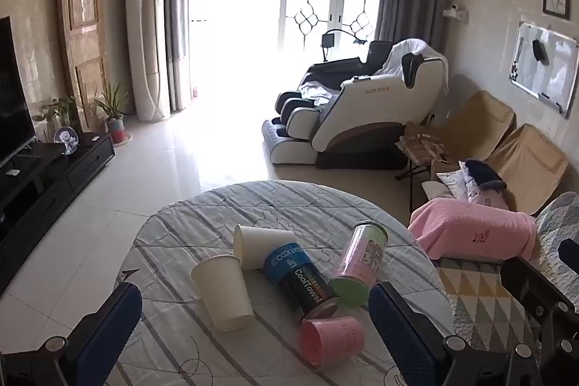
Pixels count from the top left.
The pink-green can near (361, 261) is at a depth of 376 mm.
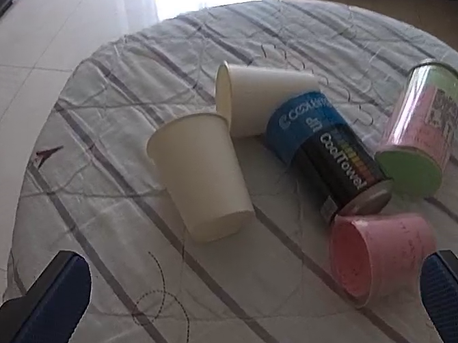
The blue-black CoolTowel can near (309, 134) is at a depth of 343 mm.
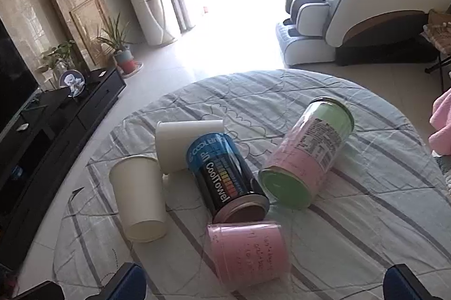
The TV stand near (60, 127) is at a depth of 1425 mm.
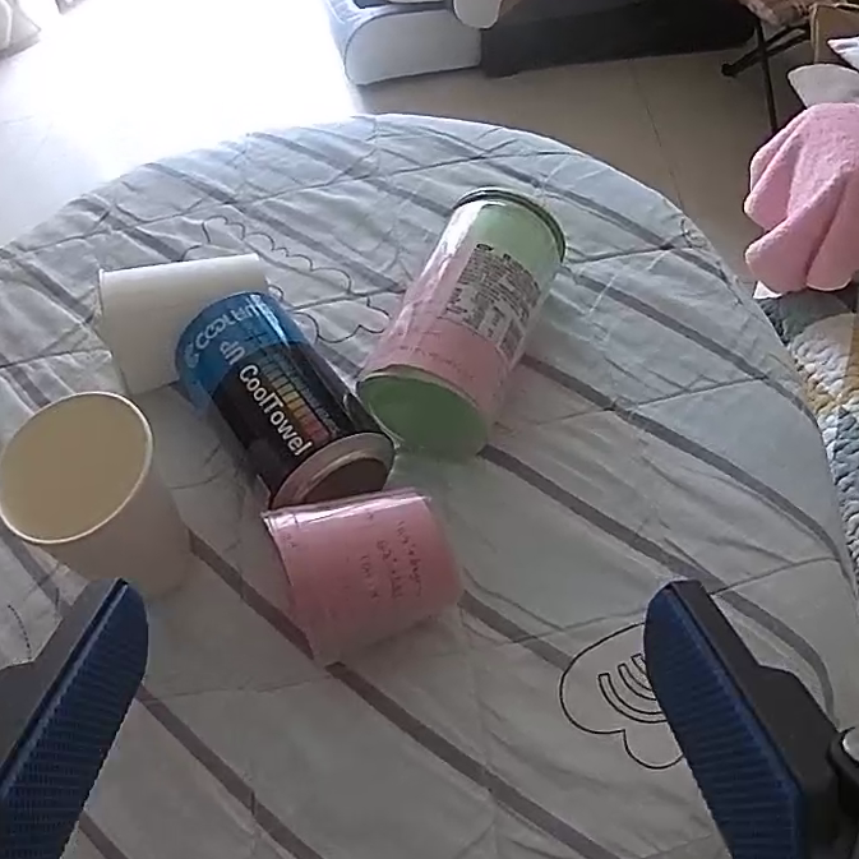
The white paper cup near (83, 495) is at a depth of 309 mm.
